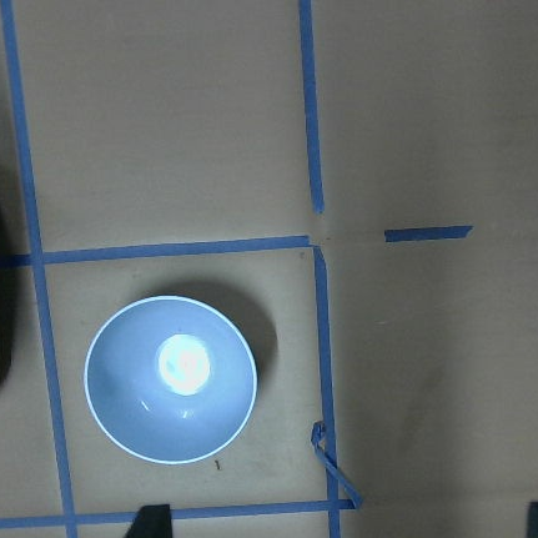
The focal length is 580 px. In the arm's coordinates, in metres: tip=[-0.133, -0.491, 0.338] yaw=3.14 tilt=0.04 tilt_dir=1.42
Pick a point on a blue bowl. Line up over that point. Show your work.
Blue bowl: at (170, 380)
Going straight down, the gripper lands at: (324, 312)
Offset right in the image ≈ -0.136 m
Offset up in the image ≈ -0.058 m
Image right, in the arm's axes = (cos(yaw), sin(yaw)) = (cos(3.14), sin(3.14)) = (-1.000, 0.002)
Image up, in the arm's axes = (-sin(yaw), cos(yaw)) = (-0.002, -1.000)
Move = offset right × image right + offset up × image up = -0.136 × (-1.000, 0.002) + (-0.058) × (-0.002, -1.000) = (0.136, 0.058) m
Goal = tip + move = (-0.133, -0.491) + (0.136, 0.058) = (0.003, -0.433) m
Length of the move = √(0.136² + 0.058²) = 0.148 m
Already lined up (within 0.02 m)? 0.148 ≥ 0.02, so no
